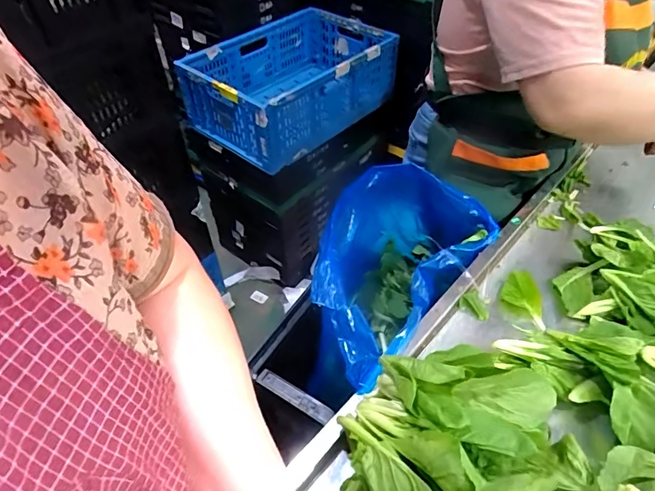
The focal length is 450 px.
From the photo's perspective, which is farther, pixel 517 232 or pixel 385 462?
pixel 517 232

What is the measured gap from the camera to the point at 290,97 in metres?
1.216

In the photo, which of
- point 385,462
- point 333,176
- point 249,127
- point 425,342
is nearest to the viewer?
point 385,462

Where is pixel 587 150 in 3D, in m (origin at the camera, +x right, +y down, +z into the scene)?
(0.509, -0.187, 0.868)

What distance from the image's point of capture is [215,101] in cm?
128.9

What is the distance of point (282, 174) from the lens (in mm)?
1360

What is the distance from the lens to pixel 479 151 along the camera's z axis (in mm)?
767

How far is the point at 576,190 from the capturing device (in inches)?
32.55

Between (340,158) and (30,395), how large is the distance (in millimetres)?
1410

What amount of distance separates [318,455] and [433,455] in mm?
139

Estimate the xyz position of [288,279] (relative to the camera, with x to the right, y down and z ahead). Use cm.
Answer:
(-14.6, 12.6, 167.5)

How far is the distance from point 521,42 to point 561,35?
4.4 cm

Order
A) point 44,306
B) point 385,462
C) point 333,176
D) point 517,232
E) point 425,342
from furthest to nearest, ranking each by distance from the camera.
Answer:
point 333,176
point 517,232
point 425,342
point 385,462
point 44,306

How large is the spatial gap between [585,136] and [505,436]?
15.49 inches

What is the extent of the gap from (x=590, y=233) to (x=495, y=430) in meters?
0.450

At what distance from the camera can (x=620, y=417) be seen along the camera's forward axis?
484 mm

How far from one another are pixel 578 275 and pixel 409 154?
0.393m

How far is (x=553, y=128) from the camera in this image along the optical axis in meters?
0.578

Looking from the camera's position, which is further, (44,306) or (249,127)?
(249,127)

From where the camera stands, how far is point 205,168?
61.98 inches

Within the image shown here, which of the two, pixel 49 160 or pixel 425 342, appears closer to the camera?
pixel 49 160

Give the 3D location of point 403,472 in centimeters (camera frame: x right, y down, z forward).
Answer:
(7.4, 21.9, 43.2)

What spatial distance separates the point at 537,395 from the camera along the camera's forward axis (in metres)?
0.466
